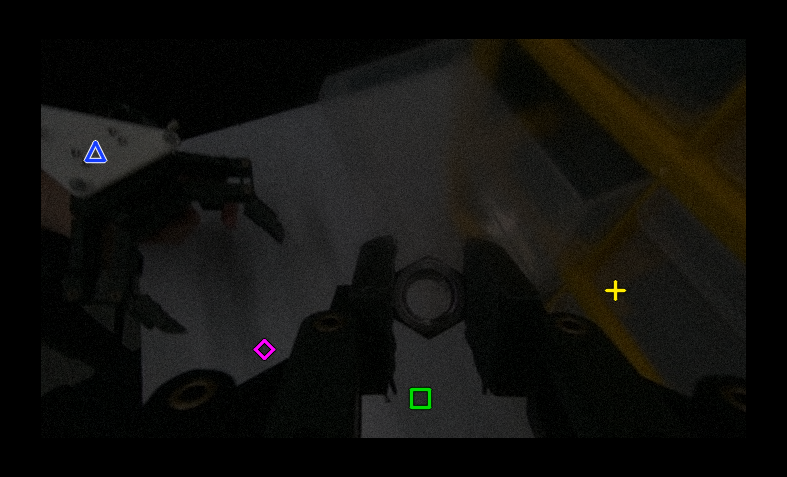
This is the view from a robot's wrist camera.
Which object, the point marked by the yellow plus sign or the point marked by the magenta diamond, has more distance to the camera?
The point marked by the magenta diamond.

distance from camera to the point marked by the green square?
289 mm.

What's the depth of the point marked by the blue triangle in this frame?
201 mm.

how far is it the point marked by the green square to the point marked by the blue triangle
274 mm.

